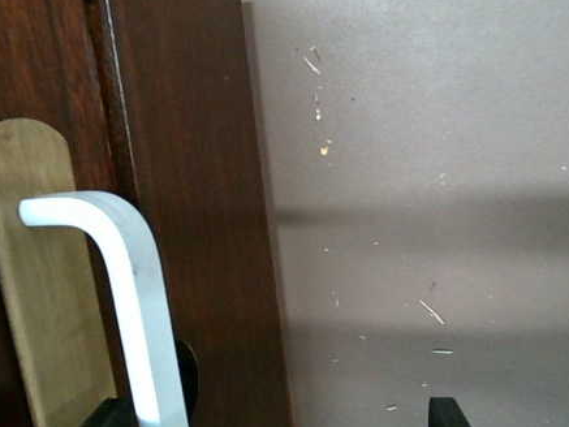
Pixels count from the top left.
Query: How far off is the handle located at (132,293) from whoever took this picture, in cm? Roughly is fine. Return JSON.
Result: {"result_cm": 13}
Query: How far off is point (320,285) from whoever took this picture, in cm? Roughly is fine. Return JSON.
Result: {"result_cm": 28}
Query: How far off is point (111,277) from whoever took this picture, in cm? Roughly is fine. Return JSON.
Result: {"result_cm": 13}
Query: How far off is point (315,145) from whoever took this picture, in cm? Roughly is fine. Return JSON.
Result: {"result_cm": 27}
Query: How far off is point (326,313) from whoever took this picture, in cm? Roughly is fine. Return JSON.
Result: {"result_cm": 29}
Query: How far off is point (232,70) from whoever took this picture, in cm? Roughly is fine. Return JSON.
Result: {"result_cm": 25}
